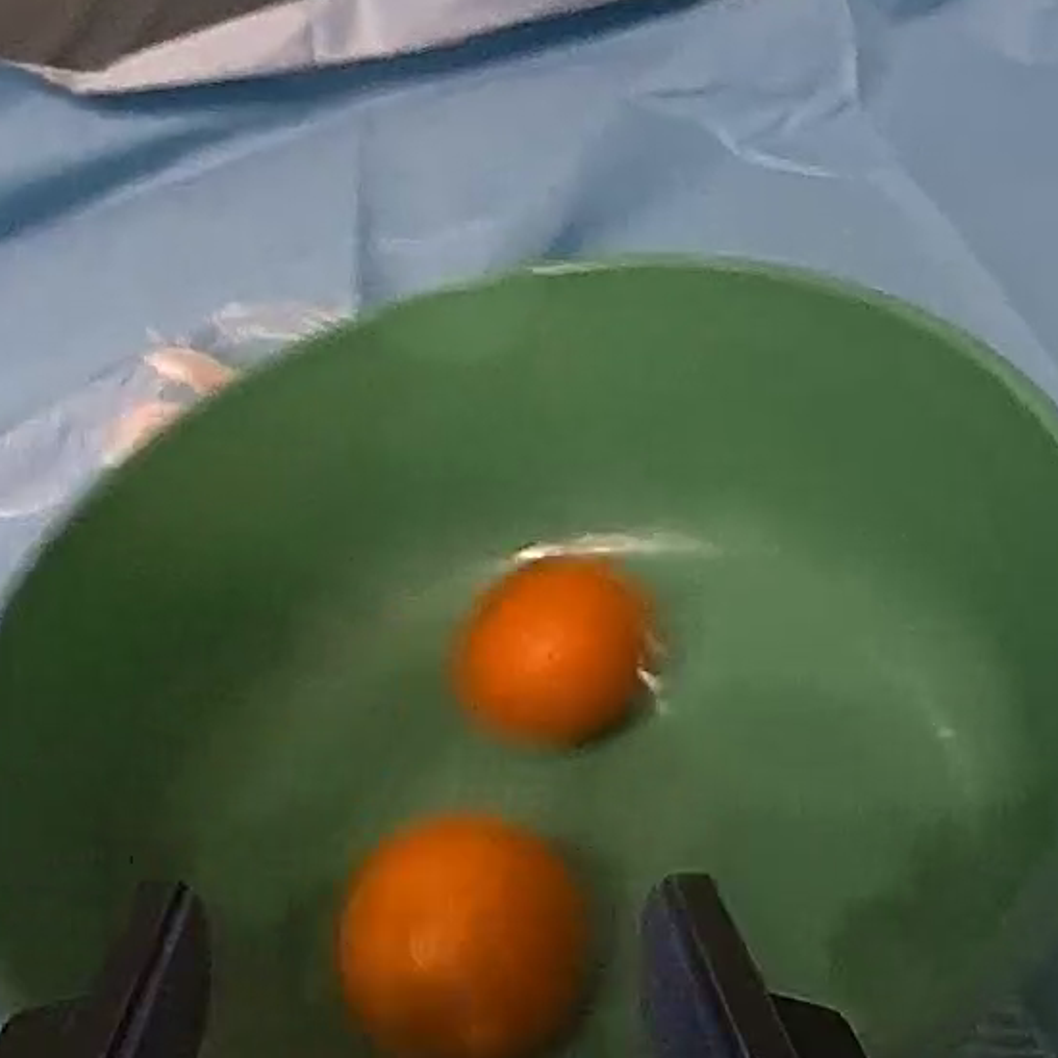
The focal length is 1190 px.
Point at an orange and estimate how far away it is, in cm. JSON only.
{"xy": [456, 941], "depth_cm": 19.2}
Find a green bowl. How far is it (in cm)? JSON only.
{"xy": [883, 558], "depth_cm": 23.8}
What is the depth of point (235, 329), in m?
0.426
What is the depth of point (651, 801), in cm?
24.0
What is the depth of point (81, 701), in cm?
23.8
